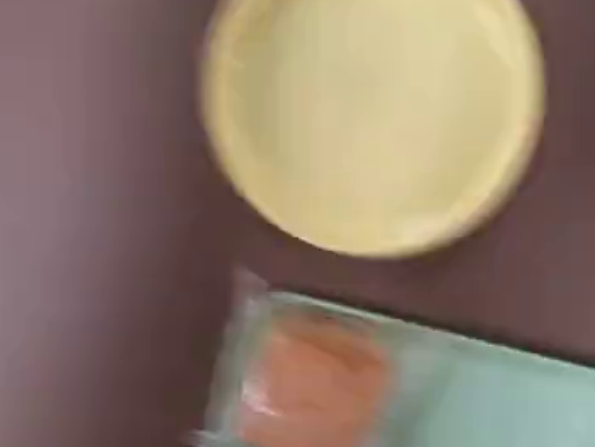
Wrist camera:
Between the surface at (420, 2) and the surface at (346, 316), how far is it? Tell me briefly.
approx 0.189m
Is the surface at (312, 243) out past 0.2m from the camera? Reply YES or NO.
YES
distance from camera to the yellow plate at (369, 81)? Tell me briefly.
0.389m.
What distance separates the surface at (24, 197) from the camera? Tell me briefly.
Estimated at 0.423m.
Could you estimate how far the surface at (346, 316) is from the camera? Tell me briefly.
Approximately 0.408m.
